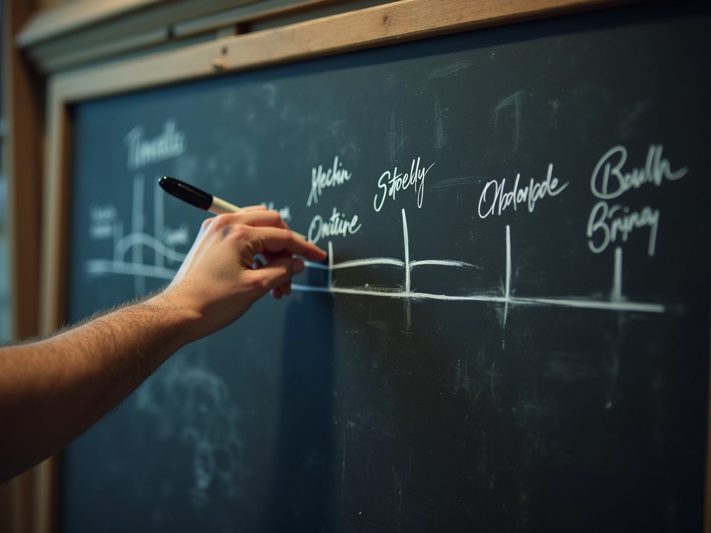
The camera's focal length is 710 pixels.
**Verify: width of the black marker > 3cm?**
no

